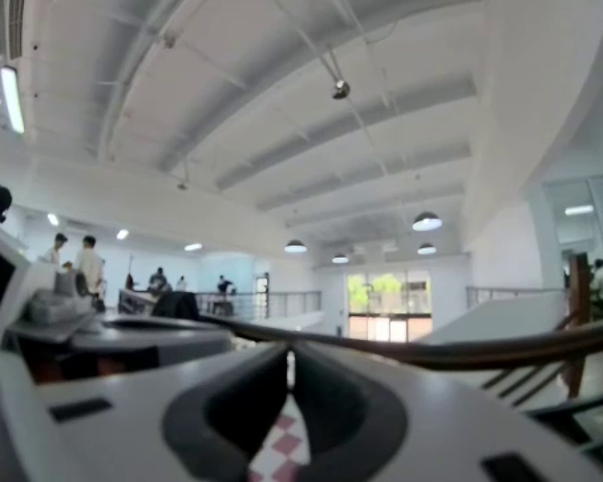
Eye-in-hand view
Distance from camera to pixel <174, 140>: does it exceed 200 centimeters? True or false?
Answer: True.
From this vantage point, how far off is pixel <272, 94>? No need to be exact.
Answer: Depth: 93 inches.
